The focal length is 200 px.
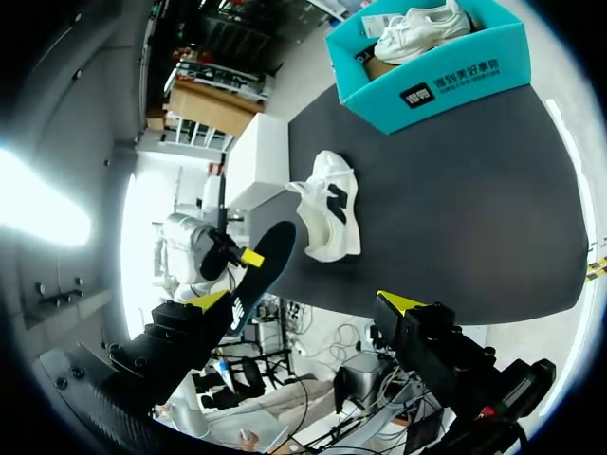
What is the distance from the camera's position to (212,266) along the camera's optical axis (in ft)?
1.303

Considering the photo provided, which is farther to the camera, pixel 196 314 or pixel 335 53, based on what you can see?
pixel 335 53

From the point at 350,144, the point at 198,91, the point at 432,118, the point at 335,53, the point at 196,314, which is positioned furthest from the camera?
the point at 198,91

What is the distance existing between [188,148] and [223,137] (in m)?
0.950

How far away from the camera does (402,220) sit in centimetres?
37.3

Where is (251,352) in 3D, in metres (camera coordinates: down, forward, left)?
(1.654, 2.142, 0.684)

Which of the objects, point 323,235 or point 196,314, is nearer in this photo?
point 196,314

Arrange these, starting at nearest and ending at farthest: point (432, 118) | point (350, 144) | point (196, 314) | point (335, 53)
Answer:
point (196, 314), point (432, 118), point (335, 53), point (350, 144)

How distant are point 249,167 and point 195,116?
11.159 ft

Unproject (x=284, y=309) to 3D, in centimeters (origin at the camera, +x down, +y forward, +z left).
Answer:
(92.5, 202.3, 22.5)

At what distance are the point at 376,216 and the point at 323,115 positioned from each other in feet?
1.294

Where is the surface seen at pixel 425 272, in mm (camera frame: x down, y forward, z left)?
(92, 323, -227)

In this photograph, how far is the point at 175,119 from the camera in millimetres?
3409

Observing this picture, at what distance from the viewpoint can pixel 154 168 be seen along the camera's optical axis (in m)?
3.642

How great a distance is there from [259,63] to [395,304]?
5398 mm

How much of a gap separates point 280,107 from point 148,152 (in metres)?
3.568

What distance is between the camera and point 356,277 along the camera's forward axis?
45.8 centimetres

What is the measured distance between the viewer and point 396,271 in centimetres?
37.3

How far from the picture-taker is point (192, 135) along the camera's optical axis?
13.271 feet

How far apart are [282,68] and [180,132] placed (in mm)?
2964

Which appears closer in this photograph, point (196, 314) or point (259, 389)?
point (196, 314)

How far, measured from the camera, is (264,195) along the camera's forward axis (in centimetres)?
79.5

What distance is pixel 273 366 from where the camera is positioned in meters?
2.007
